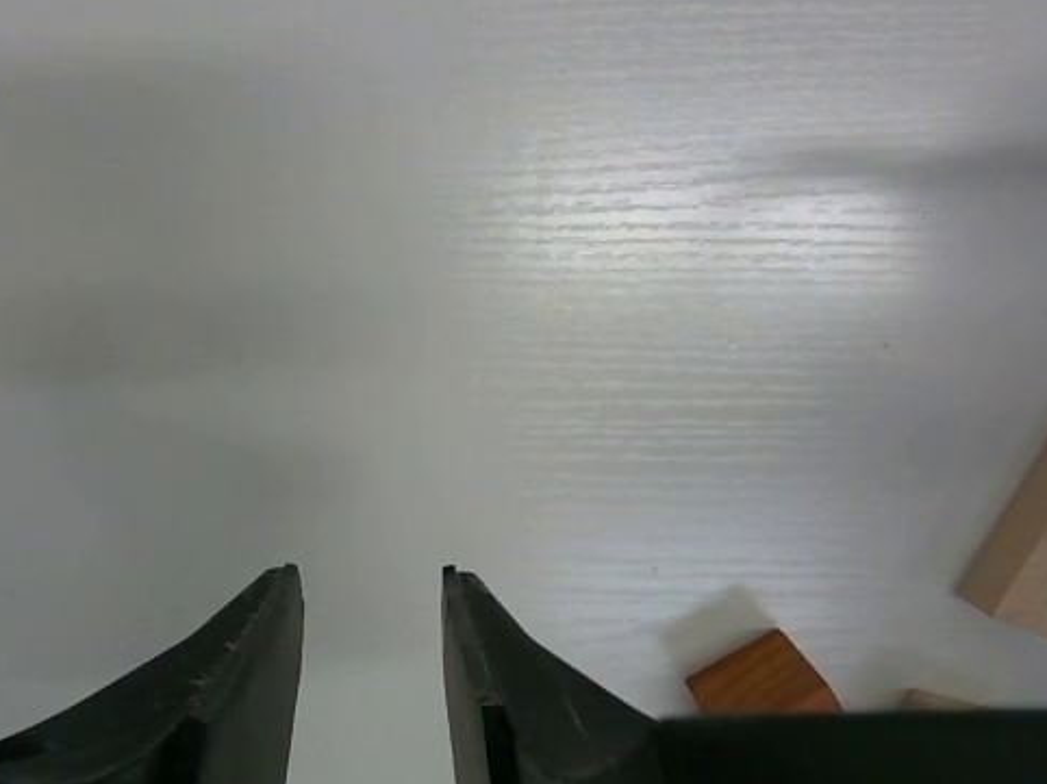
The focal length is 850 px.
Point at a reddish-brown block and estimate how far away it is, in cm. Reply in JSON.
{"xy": [767, 676], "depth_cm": 22.1}
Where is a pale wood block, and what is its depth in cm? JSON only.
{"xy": [1032, 572], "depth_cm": 21.2}
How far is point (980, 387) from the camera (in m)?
0.211
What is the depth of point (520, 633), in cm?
10.9
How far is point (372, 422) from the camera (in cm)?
21.4
